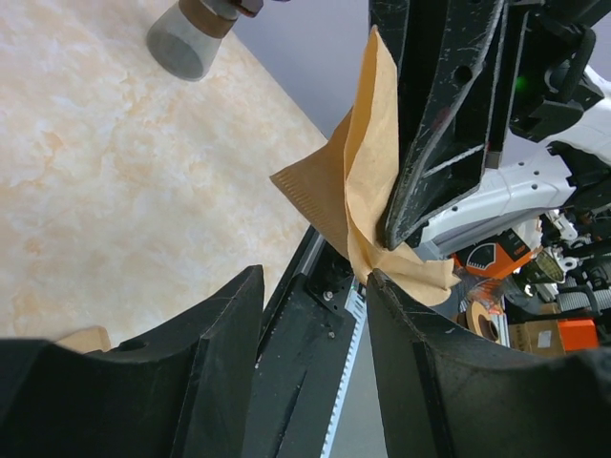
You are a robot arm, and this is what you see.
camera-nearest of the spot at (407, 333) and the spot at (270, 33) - The spot at (407, 333).
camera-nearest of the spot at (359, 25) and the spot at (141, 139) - The spot at (141, 139).
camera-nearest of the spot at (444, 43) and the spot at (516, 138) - The spot at (444, 43).
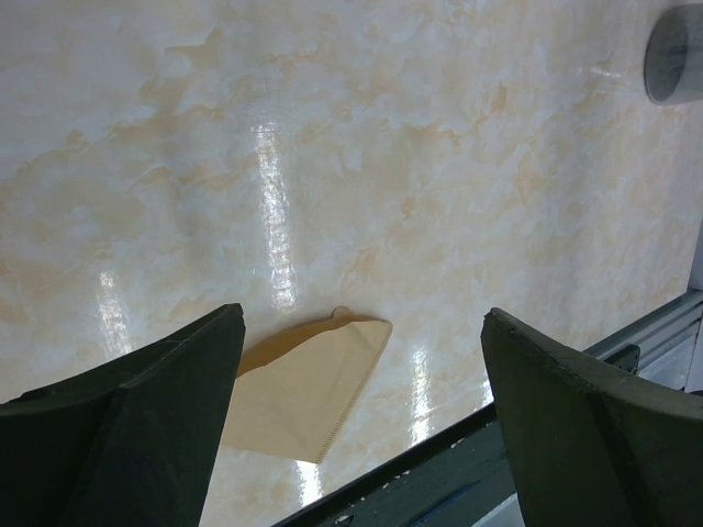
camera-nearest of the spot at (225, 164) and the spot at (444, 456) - The spot at (225, 164).
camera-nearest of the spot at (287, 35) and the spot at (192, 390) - The spot at (192, 390).
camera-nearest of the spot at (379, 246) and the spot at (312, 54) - The spot at (312, 54).
